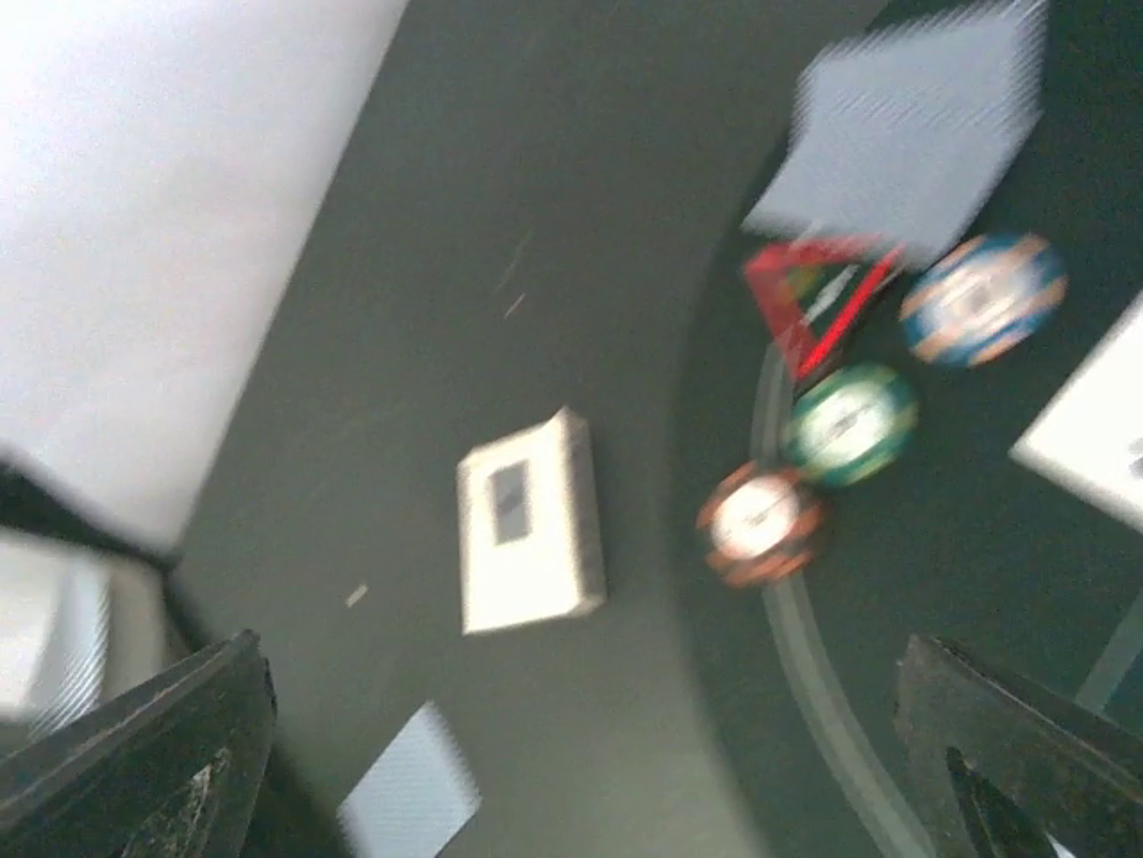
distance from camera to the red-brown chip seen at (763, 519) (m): 0.260
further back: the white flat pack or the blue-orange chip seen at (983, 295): white flat pack
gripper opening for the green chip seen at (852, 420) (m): 0.050
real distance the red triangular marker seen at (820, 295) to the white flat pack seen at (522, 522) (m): 0.166
